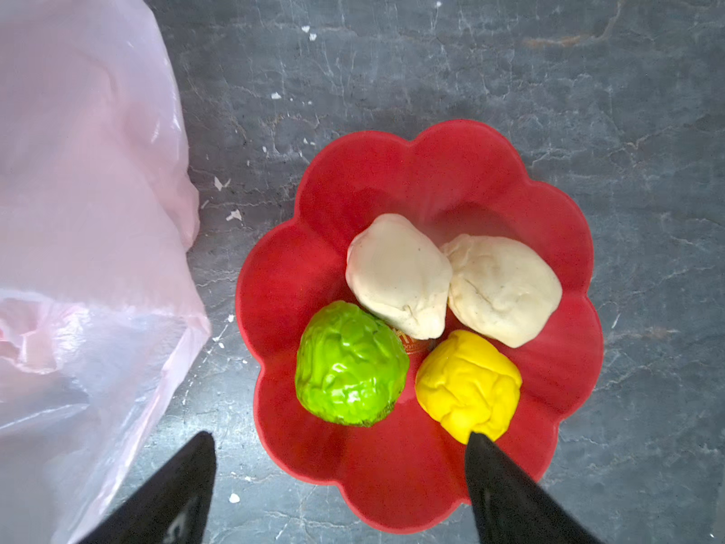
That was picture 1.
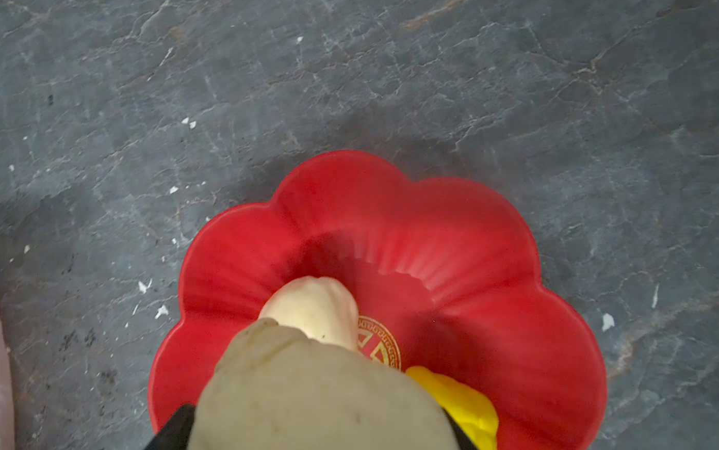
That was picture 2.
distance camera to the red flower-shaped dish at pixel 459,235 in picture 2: 23 centimetres
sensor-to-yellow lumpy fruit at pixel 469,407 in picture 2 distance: 20 centimetres
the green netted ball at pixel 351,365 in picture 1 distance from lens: 17 centimetres
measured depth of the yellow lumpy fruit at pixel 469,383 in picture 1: 20 centimetres
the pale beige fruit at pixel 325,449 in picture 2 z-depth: 7 centimetres
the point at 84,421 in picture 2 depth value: 25 centimetres
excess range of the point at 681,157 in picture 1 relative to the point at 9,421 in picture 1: 12 centimetres
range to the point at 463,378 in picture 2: 25 centimetres
